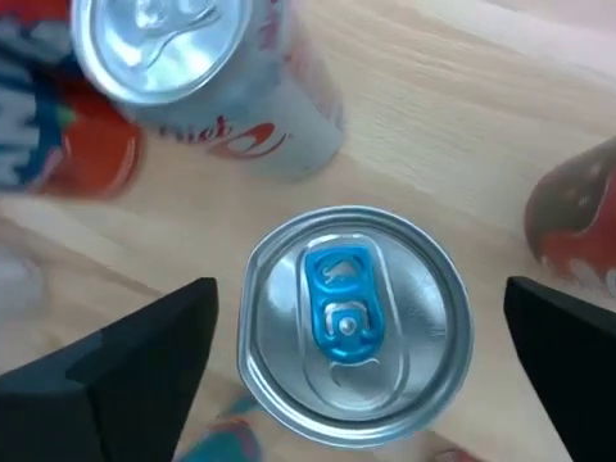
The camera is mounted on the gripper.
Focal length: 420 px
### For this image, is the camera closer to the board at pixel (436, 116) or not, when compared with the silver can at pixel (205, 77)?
no

